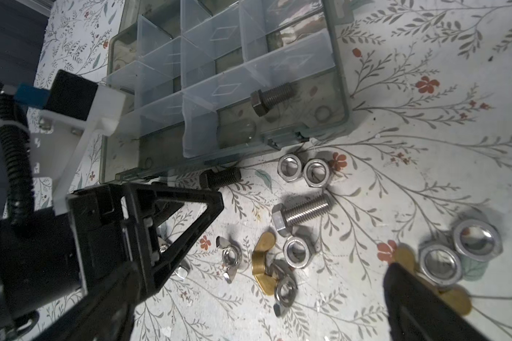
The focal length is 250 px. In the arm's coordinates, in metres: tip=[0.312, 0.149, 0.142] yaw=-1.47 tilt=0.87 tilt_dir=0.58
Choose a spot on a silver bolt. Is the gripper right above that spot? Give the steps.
Silver bolt: pixel (304, 211)
Where the gripper would land: (333, 239)
Error right in the image ≈ -0.020 m
Error up in the image ≈ 0.021 m
Image right, in the arm's axes = (cos(yaw), sin(yaw)) = (cos(-1.47), sin(-1.47)) = (0.101, -0.995)
Image up, in the arm's axes = (-sin(yaw), cos(yaw)) = (0.995, 0.101)
Move = error right × image right + error up × image up = -0.020 × (0.101, -0.995) + 0.021 × (0.995, 0.101) = (0.019, 0.022) m
Goal = tip + move = (0.312, 0.149) + (0.019, 0.022) = (0.331, 0.171) m
Length of the move = √(0.019² + 0.022²) = 0.029 m
Lined up (within 0.02 m)? 0.029 ≥ 0.02, so no
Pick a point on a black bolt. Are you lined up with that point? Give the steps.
Black bolt: pixel (212, 180)
Where the gripper would land: (333, 239)
Error right in the image ≈ -0.116 m
Error up in the image ≈ 0.052 m
Image right, in the arm's axes = (cos(yaw), sin(yaw)) = (cos(-1.47), sin(-1.47)) = (0.101, -0.995)
Image up, in the arm's axes = (-sin(yaw), cos(yaw)) = (0.995, 0.101)
Move = error right × image right + error up × image up = -0.116 × (0.101, -0.995) + 0.052 × (0.995, 0.101) = (0.040, 0.121) m
Goal = tip + move = (0.312, 0.149) + (0.040, 0.121) = (0.352, 0.270) m
Length of the move = √(0.040² + 0.121²) = 0.127 m
Lined up (within 0.02 m)? 0.127 ≥ 0.02, so no
